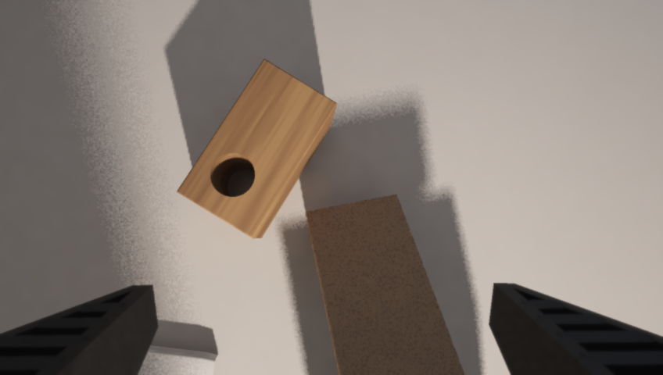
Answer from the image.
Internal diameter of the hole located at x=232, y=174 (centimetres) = 1.8
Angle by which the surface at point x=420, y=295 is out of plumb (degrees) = 56
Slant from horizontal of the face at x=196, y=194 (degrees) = 0
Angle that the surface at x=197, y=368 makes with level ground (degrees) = 0
